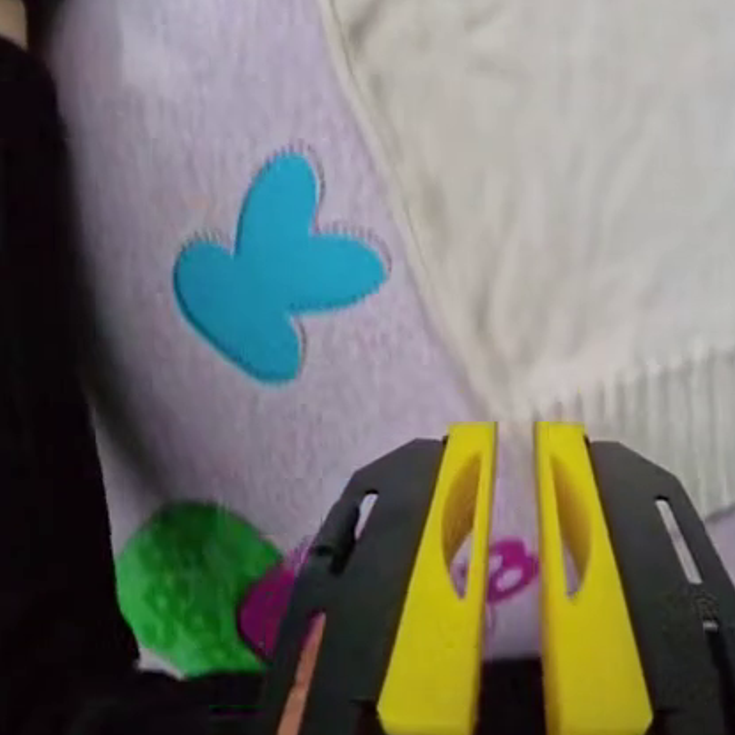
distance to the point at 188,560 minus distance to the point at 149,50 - 5.4 cm
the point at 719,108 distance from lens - 15.3 cm
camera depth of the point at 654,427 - 19.0 cm
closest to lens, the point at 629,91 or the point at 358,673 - the point at 358,673
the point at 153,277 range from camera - 20.1 cm
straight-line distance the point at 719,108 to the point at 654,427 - 14.2 cm
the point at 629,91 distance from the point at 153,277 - 20.0 cm
